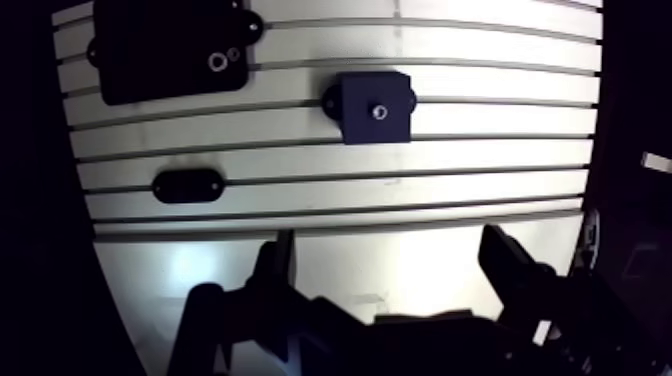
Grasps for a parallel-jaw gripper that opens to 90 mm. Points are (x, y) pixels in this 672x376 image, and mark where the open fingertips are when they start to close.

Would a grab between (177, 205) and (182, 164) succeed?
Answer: Yes

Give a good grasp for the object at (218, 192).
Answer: [[183, 162], [184, 206]]

